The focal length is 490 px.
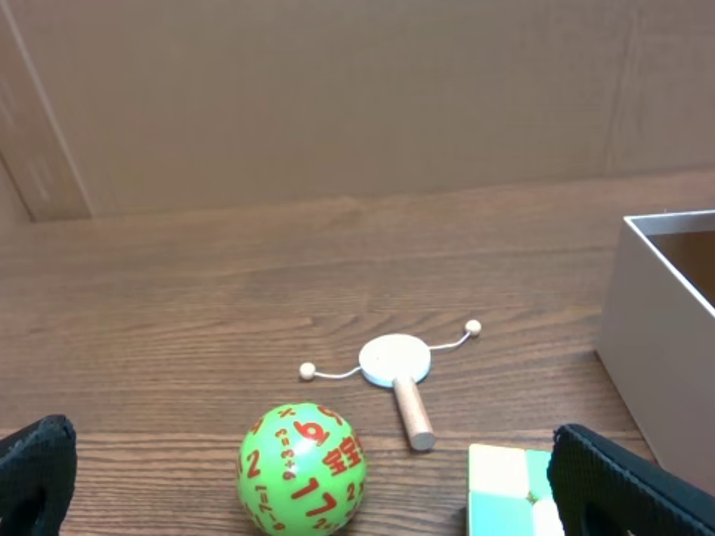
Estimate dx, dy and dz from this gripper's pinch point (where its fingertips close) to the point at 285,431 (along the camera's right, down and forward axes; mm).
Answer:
(-25, 43, 131)

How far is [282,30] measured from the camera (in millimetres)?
512

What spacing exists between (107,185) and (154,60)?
0.182 metres

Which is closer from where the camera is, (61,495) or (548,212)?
(61,495)

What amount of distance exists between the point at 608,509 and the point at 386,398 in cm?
25.0

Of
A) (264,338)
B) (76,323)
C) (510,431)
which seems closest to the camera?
(510,431)

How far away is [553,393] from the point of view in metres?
0.318

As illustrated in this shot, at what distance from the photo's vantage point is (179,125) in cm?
56.9

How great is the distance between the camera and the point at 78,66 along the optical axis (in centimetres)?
53.3

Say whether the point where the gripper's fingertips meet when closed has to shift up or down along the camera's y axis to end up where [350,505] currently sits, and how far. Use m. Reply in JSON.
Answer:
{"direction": "down", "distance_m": 0.077}

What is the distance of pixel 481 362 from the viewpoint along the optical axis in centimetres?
34.8

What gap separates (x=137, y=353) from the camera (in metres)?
0.388

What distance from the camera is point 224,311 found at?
0.427 meters

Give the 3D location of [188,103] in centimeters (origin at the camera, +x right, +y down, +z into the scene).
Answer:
(-19.9, -19.4, 55.4)

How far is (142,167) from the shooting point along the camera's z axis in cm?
59.9

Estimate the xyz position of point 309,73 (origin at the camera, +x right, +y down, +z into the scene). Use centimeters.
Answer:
(-5.5, -21.6, 53.6)

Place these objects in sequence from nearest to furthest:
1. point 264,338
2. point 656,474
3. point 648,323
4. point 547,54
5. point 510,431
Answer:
1. point 656,474
2. point 648,323
3. point 510,431
4. point 264,338
5. point 547,54

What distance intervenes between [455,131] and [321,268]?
23.6 cm

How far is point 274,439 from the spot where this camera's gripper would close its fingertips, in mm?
140

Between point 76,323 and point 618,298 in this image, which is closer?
point 618,298

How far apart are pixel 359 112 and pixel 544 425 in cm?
39.2

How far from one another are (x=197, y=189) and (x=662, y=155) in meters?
0.557

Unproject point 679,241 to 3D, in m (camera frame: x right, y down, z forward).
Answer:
(0.192, -0.016, 0.303)

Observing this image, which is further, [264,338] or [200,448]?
[264,338]

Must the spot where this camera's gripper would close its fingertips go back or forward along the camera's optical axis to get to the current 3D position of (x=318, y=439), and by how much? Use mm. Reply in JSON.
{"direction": "forward", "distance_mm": 129}

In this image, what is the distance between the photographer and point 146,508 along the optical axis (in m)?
0.267

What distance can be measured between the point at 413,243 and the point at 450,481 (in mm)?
273
